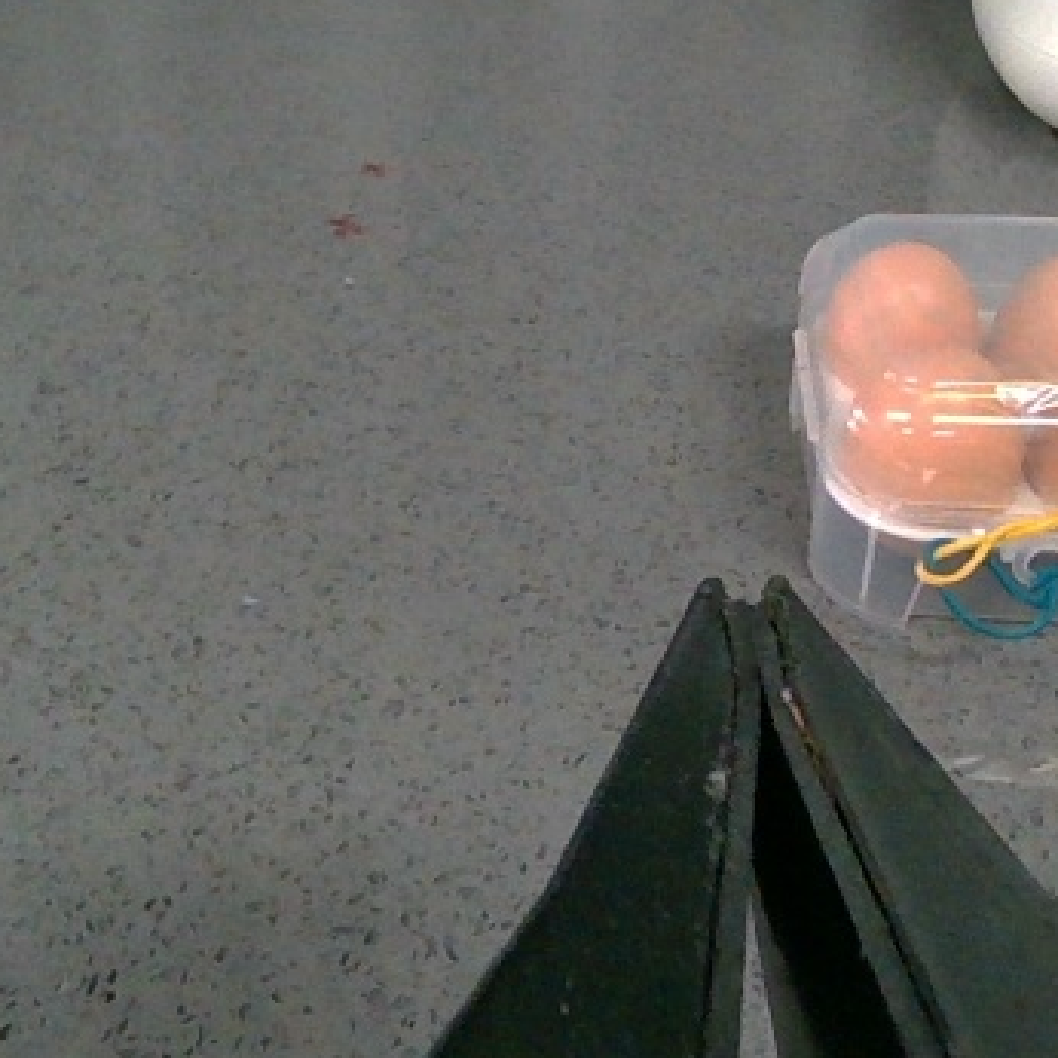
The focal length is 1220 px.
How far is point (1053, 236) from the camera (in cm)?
33.5
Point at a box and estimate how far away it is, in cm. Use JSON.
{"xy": [1028, 423], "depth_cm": 27.0}
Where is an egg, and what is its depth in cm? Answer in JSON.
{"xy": [906, 301], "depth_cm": 31.1}
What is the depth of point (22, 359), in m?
0.37
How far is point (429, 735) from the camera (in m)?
0.26
